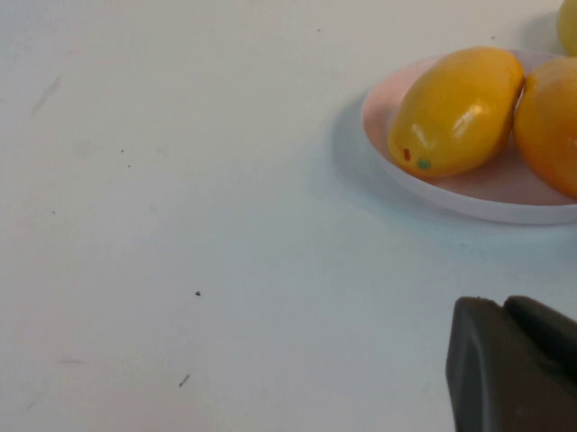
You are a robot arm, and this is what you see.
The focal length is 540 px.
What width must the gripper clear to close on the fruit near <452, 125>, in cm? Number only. 6.1
